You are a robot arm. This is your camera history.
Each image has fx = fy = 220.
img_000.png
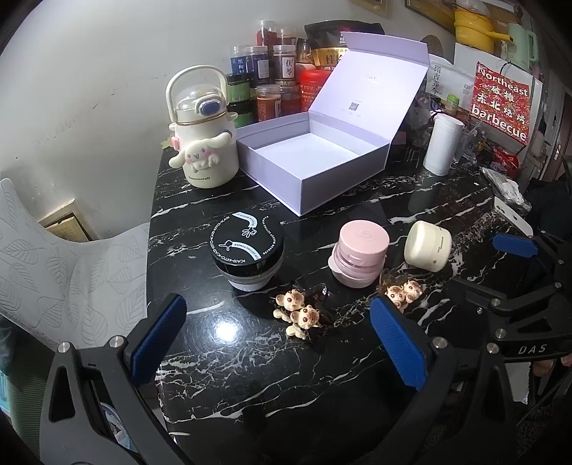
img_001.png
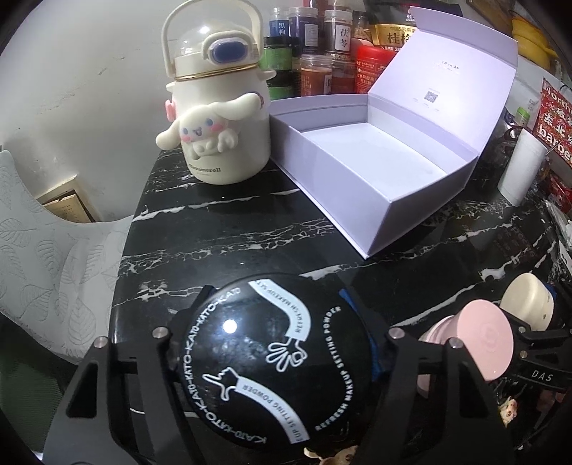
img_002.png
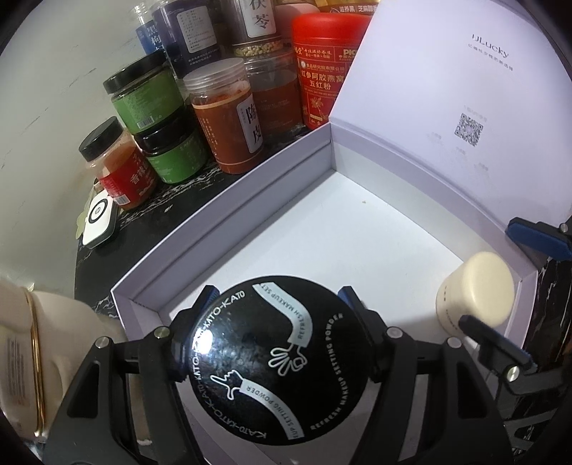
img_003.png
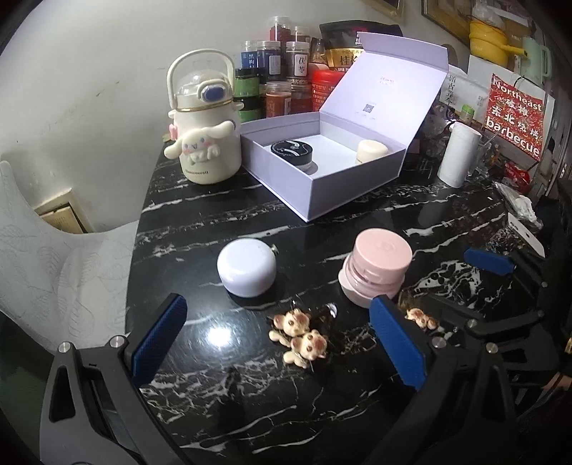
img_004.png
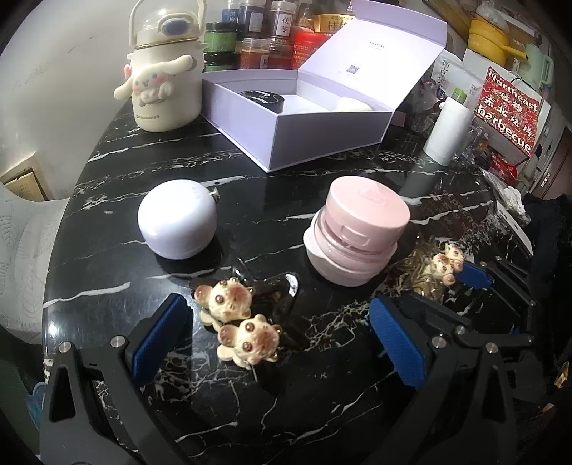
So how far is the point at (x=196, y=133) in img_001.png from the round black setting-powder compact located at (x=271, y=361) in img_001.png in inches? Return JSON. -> {"estimate_in": 6.4}
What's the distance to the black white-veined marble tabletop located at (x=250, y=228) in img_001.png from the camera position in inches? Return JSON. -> {"estimate_in": 7.5}
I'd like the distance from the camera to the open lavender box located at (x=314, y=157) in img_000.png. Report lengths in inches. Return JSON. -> {"estimate_in": 16.2}
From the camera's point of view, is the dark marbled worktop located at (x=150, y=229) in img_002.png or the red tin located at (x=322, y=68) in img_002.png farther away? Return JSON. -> {"estimate": "dark marbled worktop"}
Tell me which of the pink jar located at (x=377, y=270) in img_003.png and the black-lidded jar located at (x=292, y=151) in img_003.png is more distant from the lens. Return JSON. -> {"estimate": "black-lidded jar"}
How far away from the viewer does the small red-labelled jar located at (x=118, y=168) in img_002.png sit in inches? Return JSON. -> {"estimate_in": 7.5}
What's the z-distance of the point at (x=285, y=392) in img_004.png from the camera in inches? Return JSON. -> {"estimate_in": 3.6}
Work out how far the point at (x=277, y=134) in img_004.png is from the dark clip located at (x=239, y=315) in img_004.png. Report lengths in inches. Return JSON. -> {"estimate_in": 5.9}
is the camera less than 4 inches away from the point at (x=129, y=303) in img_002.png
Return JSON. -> {"estimate": false}
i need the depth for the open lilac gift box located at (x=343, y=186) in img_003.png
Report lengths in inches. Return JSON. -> {"estimate_in": 10.3}
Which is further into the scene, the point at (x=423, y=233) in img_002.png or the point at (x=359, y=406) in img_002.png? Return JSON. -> {"estimate": "point at (x=423, y=233) in img_002.png"}
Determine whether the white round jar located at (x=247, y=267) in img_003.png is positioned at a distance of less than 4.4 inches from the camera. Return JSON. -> {"estimate": false}
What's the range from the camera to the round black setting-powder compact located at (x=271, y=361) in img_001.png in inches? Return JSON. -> {"estimate_in": 2.4}
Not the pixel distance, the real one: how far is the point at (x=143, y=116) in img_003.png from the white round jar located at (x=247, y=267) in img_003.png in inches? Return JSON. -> {"estimate_in": 24.0}
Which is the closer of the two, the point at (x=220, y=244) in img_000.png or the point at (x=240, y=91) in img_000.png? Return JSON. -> {"estimate": "point at (x=220, y=244) in img_000.png"}
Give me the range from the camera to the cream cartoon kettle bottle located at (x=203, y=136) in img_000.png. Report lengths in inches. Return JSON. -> {"estimate_in": 10.9}
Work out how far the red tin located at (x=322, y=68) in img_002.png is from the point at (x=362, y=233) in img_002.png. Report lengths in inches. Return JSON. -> {"estimate_in": 6.5}
